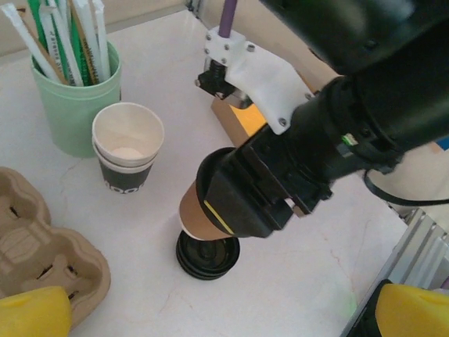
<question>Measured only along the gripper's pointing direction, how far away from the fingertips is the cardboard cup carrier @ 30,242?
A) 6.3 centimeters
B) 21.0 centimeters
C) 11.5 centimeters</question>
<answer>B) 21.0 centimeters</answer>
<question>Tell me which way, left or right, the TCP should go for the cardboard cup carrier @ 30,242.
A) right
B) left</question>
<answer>B) left</answer>
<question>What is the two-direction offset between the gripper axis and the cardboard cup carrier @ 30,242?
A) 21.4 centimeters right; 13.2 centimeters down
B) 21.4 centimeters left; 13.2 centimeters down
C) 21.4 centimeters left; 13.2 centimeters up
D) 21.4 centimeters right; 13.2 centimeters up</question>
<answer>B) 21.4 centimeters left; 13.2 centimeters down</answer>
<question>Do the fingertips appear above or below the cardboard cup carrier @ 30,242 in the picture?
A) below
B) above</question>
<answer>A) below</answer>
